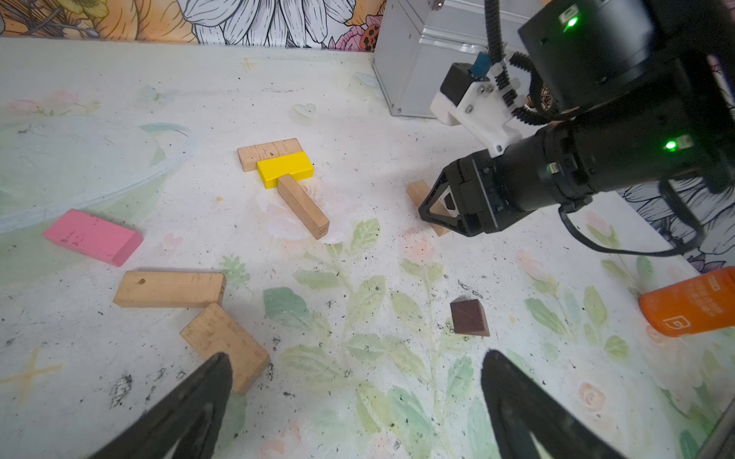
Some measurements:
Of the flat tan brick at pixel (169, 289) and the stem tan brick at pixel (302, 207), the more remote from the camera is the stem tan brick.
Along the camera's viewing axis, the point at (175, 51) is 40.6 centimeters out.
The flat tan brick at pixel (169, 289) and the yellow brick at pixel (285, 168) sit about 16.3 centimeters from each other.
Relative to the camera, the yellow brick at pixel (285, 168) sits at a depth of 31.1 centimeters.
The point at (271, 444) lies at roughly 18.8 centimeters from the camera.
